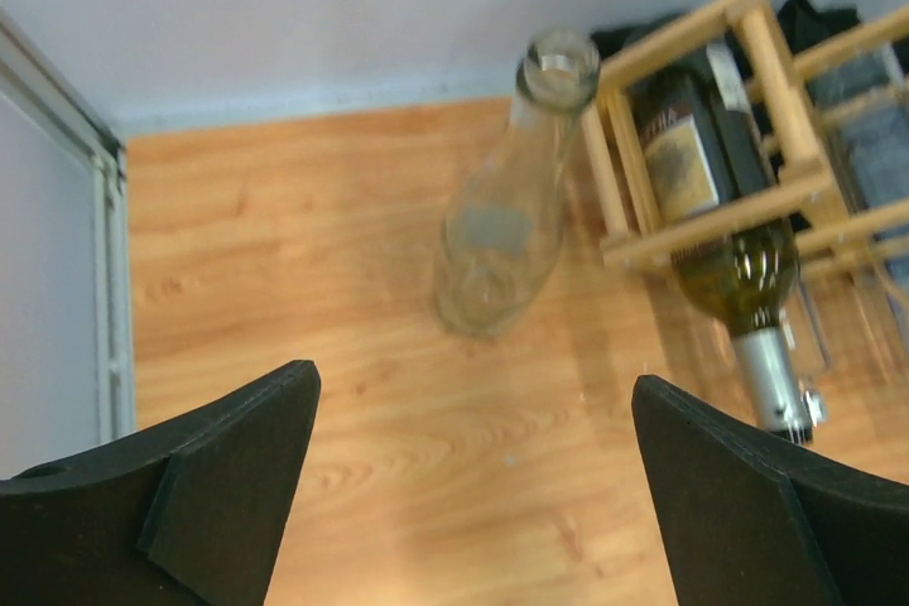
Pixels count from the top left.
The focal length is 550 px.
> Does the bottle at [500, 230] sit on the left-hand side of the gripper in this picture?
No
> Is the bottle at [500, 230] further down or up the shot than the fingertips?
Up.
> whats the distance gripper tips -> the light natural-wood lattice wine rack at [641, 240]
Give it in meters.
0.209 meters.
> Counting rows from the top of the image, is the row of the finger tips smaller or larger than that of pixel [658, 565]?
Smaller.
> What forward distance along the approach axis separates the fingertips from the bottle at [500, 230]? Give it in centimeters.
Approximately 15.2 centimeters.
